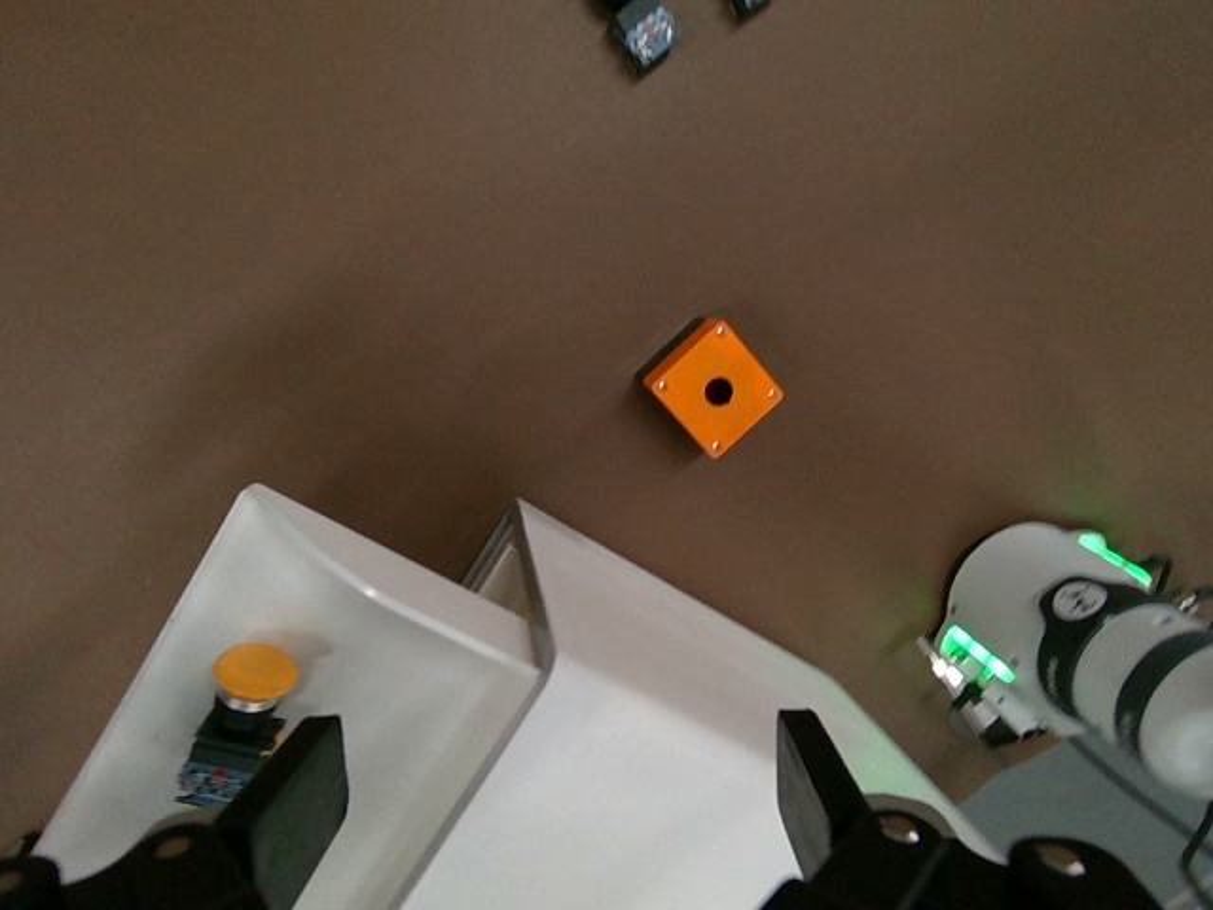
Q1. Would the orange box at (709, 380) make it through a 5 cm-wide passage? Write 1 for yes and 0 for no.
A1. 0

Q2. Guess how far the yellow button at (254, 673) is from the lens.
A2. 35.4 cm.

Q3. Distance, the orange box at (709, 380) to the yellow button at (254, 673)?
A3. 35.3 cm.

